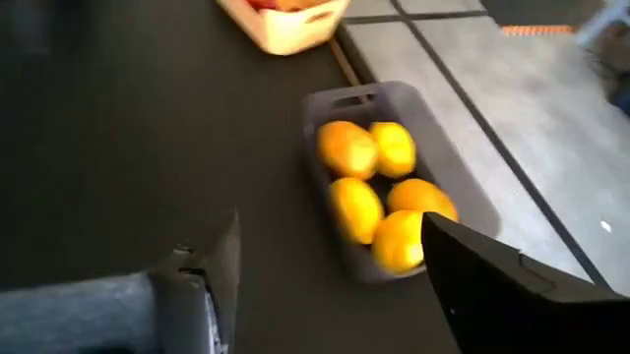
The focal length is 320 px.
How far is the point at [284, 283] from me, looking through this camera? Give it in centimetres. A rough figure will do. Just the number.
31
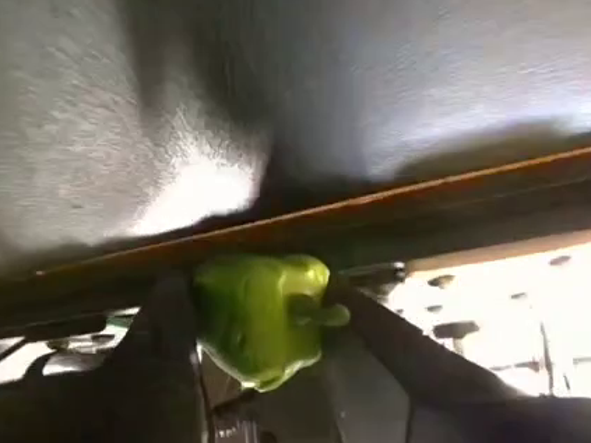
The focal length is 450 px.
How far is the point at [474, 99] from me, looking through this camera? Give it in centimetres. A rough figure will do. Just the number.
9
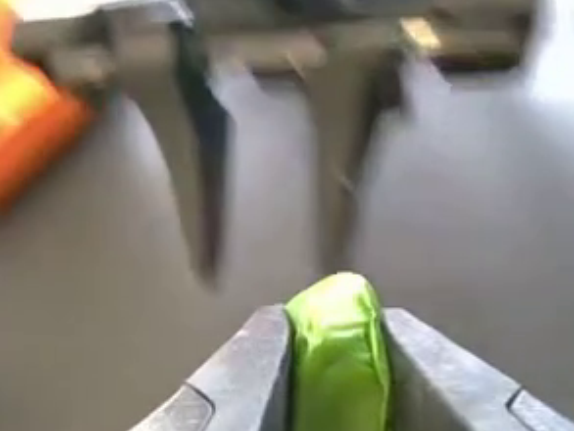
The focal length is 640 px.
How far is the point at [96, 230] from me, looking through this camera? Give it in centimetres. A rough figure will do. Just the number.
44
